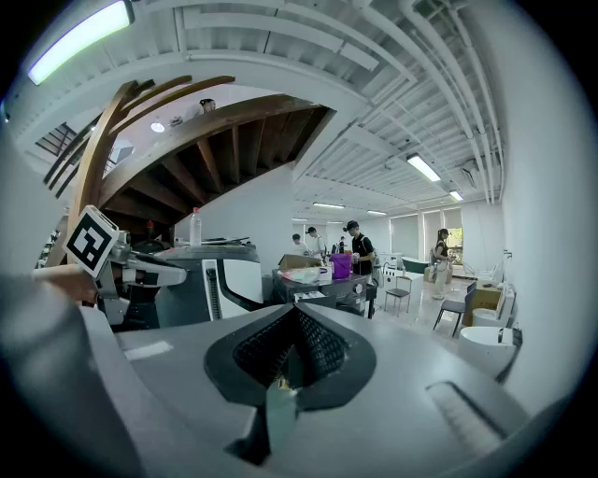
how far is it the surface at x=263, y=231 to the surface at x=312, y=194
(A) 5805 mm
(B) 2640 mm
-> (B) 2640 mm
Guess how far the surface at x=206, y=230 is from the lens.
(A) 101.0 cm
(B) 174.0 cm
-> (B) 174.0 cm
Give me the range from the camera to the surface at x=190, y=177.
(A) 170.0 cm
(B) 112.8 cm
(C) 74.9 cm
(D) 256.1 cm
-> (B) 112.8 cm
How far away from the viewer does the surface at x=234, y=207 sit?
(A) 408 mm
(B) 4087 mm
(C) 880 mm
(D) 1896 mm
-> (D) 1896 mm
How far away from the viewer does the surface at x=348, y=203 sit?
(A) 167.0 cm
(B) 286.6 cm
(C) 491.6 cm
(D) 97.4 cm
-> (C) 491.6 cm
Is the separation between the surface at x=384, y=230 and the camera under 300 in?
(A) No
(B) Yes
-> (B) Yes
